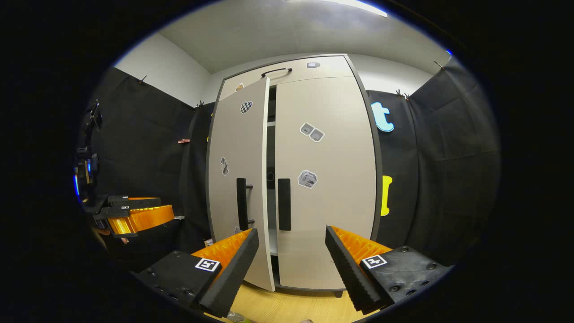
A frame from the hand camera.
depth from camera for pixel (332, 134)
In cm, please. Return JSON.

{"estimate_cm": 32.8}

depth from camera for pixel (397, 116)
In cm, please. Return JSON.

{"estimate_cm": 81.8}

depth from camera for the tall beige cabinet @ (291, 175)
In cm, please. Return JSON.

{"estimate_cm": 34.4}

